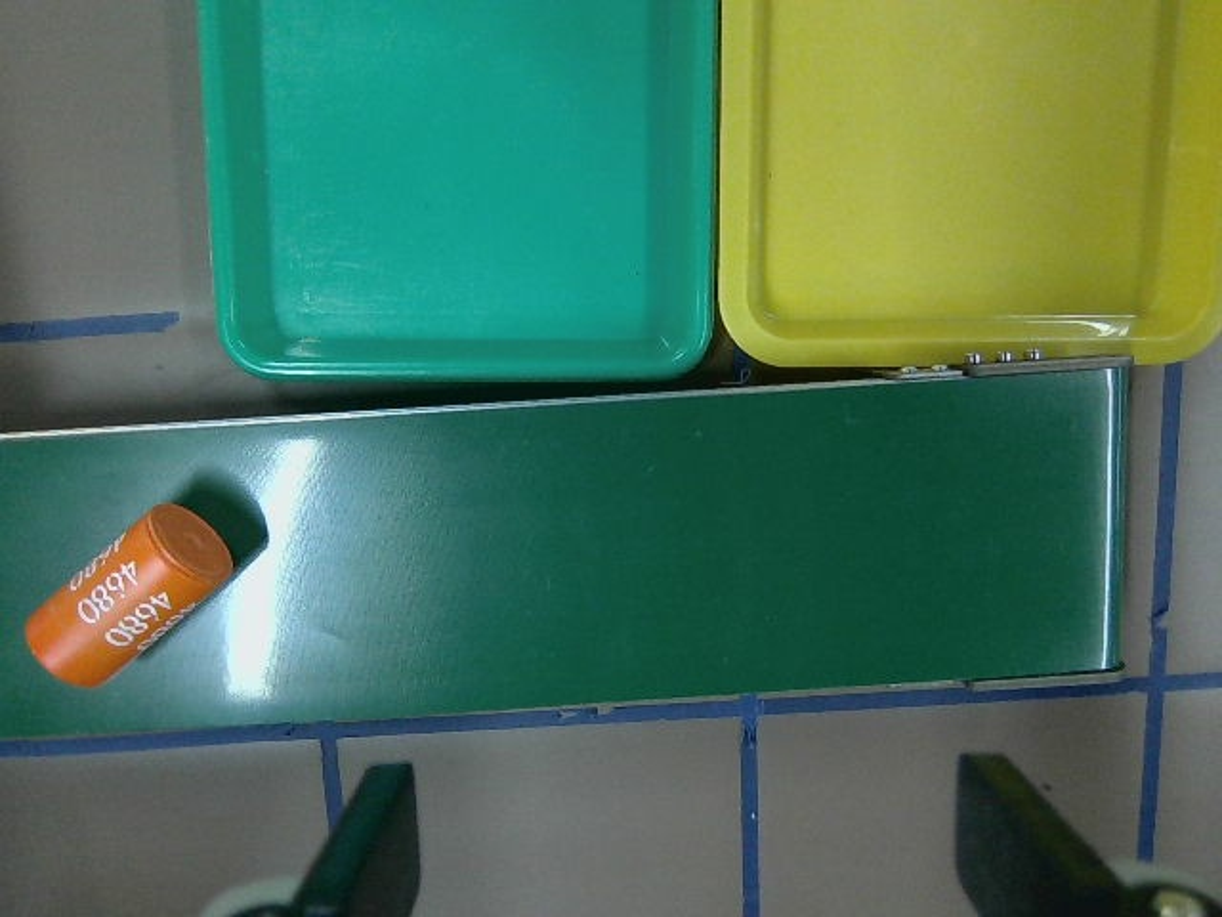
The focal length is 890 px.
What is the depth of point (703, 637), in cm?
43.2
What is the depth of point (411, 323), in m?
0.472
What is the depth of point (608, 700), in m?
0.436
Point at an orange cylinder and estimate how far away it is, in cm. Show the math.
Pixel: (167, 562)
Edge pixels: (47, 668), (209, 526)
Size in pixels = sqrt((209 - 47)^2 + (668 - 526)^2) = 215 px
True size ≈ 10.0 cm
Distance = focal length * true size / size in pixels = 890 * 10.0 / 215 = 41.4 cm
